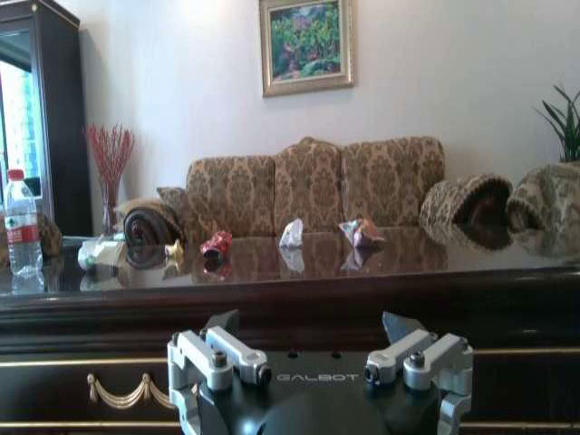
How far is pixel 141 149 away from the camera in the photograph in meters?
2.796

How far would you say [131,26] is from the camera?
2.774 metres

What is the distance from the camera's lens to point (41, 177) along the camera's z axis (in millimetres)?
2465

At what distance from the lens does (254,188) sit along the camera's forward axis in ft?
7.689

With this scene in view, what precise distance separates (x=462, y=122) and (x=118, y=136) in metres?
3.087

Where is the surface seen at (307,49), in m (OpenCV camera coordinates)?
(0.127, -1.133, 2.577)

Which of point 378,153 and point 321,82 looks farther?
point 321,82

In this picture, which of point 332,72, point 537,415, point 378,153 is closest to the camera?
point 537,415

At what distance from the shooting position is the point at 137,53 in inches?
109.29

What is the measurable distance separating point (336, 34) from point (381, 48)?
0.396 metres

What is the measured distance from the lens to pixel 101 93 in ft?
9.297

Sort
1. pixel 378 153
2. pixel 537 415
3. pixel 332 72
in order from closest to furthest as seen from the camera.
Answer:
pixel 537 415
pixel 378 153
pixel 332 72

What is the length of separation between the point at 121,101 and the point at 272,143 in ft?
4.950

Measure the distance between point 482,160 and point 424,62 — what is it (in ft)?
2.563

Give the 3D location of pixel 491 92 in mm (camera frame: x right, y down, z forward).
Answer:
(1626, -789, 2394)

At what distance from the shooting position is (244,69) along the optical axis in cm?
266.0

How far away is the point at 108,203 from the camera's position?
8.636ft

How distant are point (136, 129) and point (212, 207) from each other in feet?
3.697

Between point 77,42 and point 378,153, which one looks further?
point 77,42

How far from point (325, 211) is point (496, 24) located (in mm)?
1813

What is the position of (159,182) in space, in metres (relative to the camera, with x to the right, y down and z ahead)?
(-1.263, -0.276, 2.779)

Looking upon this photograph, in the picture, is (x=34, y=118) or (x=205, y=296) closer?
(x=205, y=296)

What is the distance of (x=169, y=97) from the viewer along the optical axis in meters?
2.751
